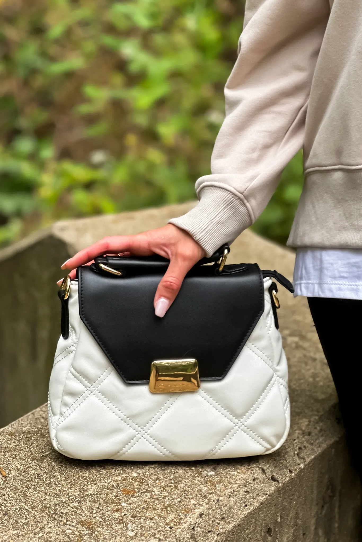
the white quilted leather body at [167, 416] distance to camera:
72.3 cm
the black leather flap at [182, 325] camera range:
71.3 cm
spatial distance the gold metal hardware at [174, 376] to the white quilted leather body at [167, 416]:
4.3 cm
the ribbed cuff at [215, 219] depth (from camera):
72.7 cm
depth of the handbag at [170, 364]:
70.9 cm
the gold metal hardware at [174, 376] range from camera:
71.1 cm
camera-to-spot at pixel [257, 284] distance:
72.8 cm
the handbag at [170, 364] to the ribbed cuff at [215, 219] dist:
14.7 cm
